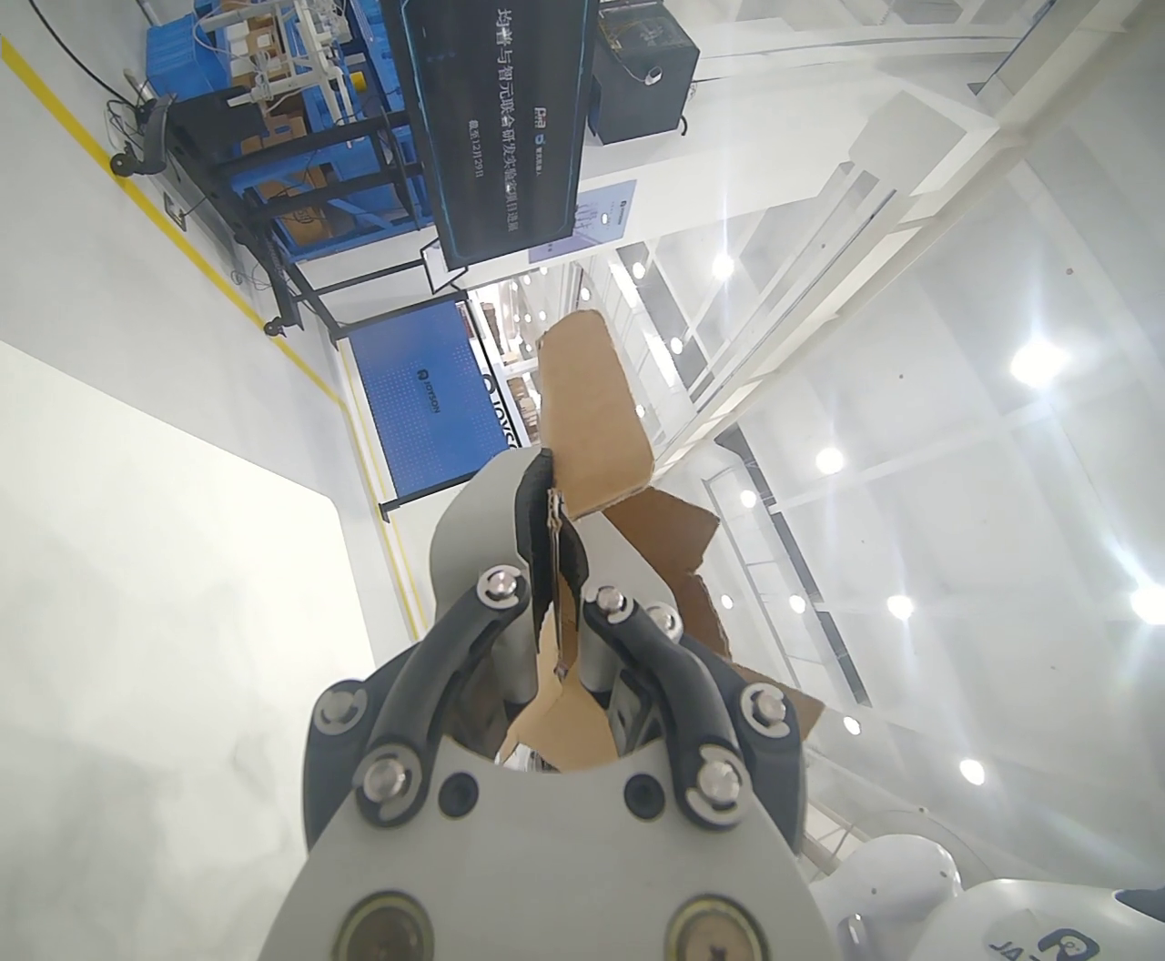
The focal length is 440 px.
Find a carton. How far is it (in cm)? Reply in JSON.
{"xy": [594, 410], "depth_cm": 12.2}
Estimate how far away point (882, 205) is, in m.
3.597
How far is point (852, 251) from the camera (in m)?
3.727
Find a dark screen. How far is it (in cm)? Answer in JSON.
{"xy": [498, 117], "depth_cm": 176.9}
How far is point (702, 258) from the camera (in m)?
4.735
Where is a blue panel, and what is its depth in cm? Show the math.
Pixel: (426, 400)
Opposite edges: (372, 416), (481, 378)
Apparent size = √((481 − 372)² + (416 − 378)²) = 115 px
Real size ≈ 86.3 cm
Distance from the camera = focal length × real size / apparent size = 440 × 86.3 / 115 = 330.2 cm
